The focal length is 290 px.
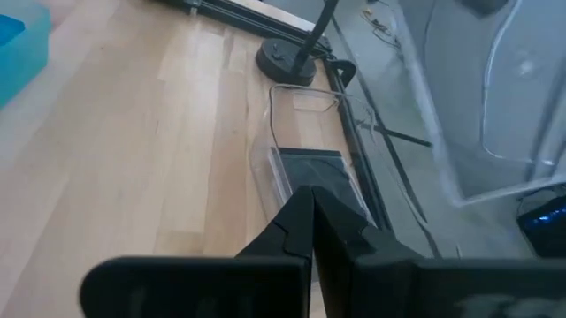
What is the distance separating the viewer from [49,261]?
0.767 feet

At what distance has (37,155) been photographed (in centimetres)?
28.3

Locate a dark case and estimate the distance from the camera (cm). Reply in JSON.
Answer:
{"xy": [320, 177], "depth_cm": 42.2}

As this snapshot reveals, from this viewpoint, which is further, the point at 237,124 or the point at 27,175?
the point at 237,124

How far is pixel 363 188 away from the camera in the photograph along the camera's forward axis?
45.3cm

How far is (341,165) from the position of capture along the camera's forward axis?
45.2 cm

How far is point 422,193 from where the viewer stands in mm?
1940

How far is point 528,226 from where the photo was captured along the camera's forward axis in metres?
2.16

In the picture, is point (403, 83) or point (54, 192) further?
point (403, 83)

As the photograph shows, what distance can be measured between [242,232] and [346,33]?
3280 millimetres

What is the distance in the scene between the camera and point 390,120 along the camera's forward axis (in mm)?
2357

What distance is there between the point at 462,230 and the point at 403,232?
5.980 feet

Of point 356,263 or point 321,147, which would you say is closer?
point 356,263

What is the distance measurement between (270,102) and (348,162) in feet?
0.55

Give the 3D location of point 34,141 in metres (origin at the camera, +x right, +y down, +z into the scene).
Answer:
(-0.252, -0.017, 0.290)

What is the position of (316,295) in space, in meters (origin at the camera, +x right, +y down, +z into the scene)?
(0.038, 0.148, 0.308)

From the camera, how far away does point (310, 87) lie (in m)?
0.58

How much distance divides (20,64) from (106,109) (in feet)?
0.29
